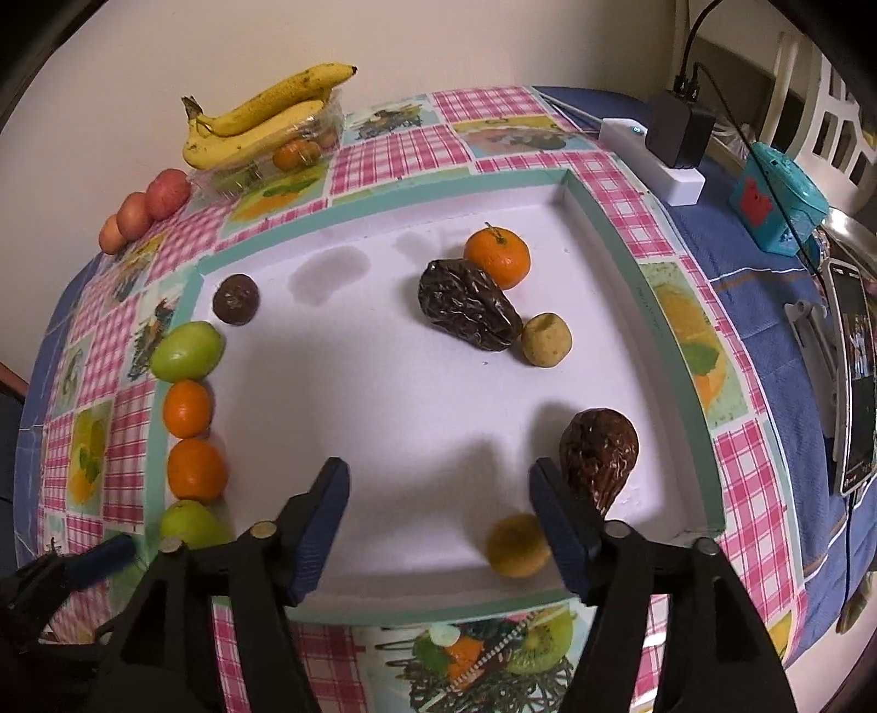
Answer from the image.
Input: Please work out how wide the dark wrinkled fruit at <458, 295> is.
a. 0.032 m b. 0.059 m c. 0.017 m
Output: a
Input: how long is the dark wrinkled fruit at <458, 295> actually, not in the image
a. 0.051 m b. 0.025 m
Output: a
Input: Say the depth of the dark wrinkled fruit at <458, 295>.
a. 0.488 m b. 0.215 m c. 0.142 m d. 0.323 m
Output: c
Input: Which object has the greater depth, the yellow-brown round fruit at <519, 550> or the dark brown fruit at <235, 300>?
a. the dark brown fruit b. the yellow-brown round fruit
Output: a
